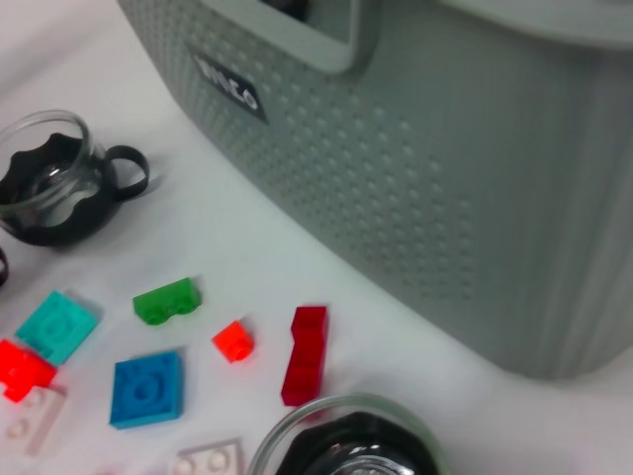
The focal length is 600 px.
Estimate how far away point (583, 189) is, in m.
0.145
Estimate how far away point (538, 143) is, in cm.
13.9
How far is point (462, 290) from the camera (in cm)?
22.3
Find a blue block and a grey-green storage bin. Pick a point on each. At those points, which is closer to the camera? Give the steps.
Blue block: pixel (146, 389), depth ≈ 29.2 cm
Grey-green storage bin: pixel (445, 168), depth ≈ 17.4 cm
Comparison: 17.4 < 29.2
Closer to the camera: grey-green storage bin
